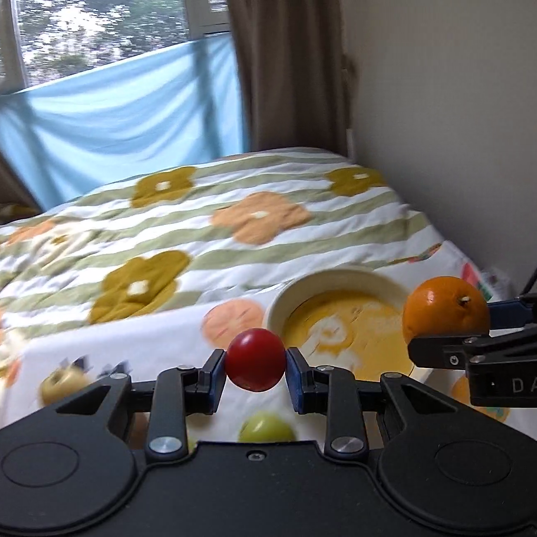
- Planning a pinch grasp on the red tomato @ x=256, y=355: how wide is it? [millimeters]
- Just about 27 millimeters.
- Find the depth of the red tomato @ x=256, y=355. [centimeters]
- 13.4 centimeters.
